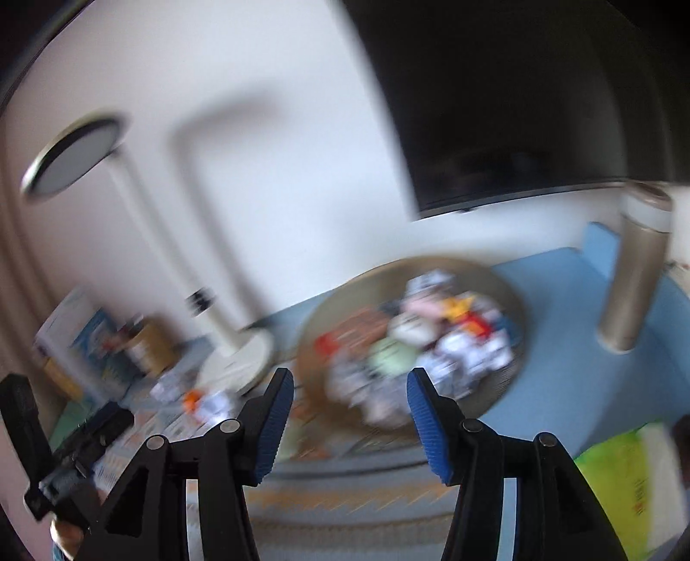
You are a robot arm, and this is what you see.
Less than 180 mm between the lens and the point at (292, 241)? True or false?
false
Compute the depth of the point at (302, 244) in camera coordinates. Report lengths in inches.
17.7 in
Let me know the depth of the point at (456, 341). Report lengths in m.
0.252 m
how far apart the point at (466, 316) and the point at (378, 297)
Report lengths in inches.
6.2 in
